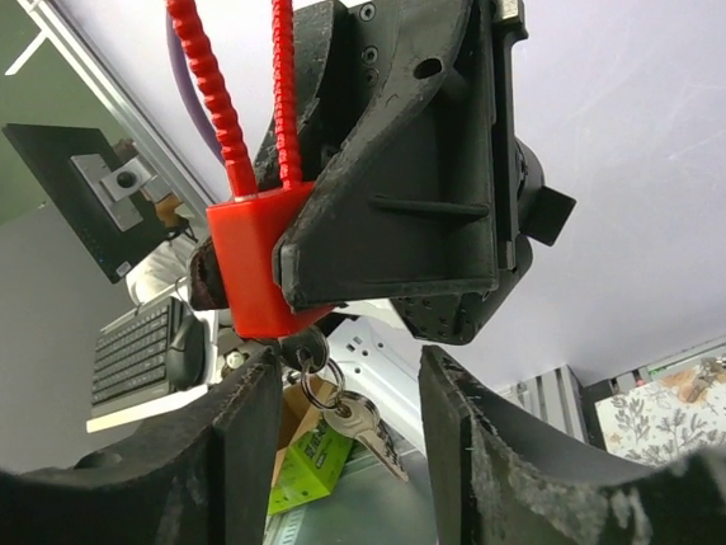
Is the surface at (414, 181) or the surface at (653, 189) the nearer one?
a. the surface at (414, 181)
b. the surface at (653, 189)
a. the surface at (414, 181)

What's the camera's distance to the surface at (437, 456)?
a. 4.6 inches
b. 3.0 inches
a. 4.6 inches

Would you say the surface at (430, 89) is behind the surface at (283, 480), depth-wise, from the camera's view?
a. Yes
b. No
b. No

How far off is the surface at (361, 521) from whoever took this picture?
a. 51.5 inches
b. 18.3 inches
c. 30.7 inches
c. 30.7 inches

